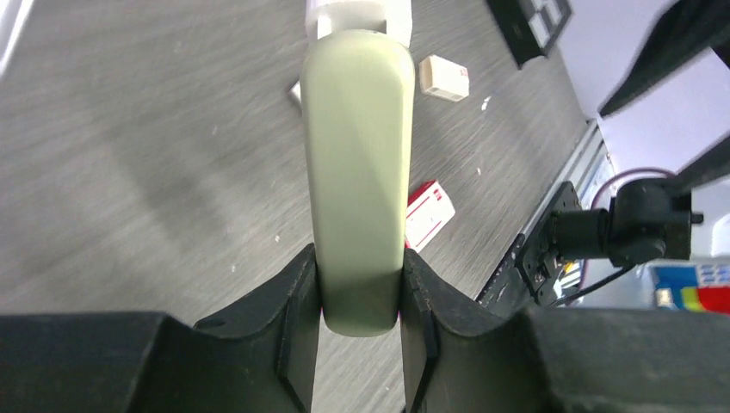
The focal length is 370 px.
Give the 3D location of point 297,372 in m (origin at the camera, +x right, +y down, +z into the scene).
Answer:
(-0.017, 0.042, 0.094)

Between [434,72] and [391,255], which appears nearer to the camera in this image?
[391,255]

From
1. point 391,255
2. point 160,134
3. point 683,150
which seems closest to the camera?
point 391,255

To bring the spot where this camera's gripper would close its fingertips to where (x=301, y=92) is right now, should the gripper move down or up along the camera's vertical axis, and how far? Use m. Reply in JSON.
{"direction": "up", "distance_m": 0.045}

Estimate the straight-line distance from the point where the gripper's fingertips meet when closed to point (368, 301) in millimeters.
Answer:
31

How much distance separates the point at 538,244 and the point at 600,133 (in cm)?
36.4

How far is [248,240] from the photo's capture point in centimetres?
23.3

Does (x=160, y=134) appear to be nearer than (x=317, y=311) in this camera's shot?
No

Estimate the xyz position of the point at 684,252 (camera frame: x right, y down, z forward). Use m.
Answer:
(0.320, 0.044, 0.368)

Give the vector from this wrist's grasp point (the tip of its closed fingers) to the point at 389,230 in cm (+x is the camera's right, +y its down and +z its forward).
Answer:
(1.0, -1.2, -4.1)

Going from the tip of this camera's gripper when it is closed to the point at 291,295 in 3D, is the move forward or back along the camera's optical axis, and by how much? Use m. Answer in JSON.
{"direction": "back", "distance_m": 0.057}

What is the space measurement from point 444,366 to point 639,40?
28.08 inches

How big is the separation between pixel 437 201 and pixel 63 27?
0.275 meters

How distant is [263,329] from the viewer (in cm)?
6.6

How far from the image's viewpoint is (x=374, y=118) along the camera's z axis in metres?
0.091

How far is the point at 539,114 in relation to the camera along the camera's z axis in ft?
1.728

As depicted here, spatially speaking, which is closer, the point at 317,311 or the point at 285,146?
the point at 317,311

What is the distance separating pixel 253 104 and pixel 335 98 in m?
0.179

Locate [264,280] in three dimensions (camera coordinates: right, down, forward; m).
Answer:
(-0.064, 0.045, 0.237)

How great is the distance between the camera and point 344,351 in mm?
268

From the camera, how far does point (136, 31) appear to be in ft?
0.682

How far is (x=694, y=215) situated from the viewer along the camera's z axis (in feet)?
1.163

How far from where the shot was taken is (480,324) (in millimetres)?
70

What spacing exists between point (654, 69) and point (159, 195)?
0.277 m

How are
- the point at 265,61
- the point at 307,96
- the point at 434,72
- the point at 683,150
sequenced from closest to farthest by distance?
the point at 307,96 < the point at 265,61 < the point at 434,72 < the point at 683,150

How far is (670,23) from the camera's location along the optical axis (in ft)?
0.683
